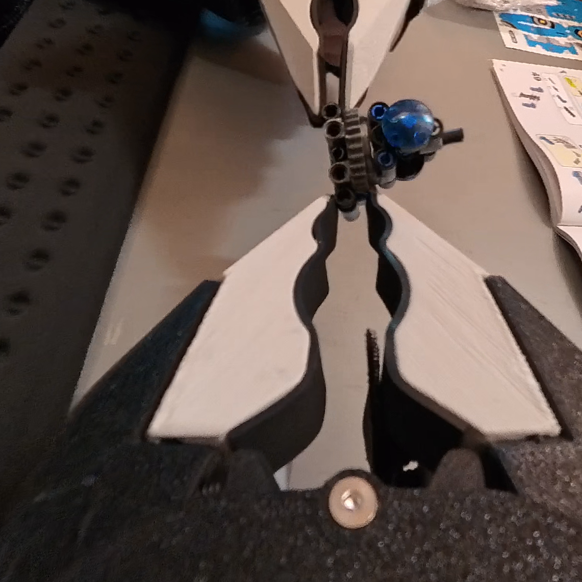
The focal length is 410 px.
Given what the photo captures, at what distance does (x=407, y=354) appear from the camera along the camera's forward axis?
2.98 inches

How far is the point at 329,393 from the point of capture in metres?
0.214

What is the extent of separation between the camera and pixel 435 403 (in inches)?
2.65

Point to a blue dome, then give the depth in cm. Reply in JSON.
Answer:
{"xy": [406, 129], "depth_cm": 11.6}

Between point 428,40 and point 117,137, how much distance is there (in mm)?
282

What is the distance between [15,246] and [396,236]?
7.44 inches

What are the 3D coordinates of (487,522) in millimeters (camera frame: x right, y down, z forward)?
(24, 28, 50)

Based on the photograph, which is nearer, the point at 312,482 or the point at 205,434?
the point at 205,434

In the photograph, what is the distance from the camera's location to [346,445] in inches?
8.04

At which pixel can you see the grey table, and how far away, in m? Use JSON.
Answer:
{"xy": [239, 227], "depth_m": 0.250}

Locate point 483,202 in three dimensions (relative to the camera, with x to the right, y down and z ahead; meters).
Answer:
(0.137, -0.063, 0.268)

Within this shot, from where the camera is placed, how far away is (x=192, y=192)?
258 mm

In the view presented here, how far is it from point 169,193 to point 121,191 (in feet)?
0.085

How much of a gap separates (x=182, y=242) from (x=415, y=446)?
0.195 metres

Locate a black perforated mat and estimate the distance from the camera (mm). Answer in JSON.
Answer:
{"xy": [0, 200], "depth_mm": 224}

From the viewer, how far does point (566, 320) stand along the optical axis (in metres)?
0.235

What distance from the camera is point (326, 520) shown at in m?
0.054

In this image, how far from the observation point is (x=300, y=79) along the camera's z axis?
14.3cm

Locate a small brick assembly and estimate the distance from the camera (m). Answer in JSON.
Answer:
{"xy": [361, 158], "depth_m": 0.128}
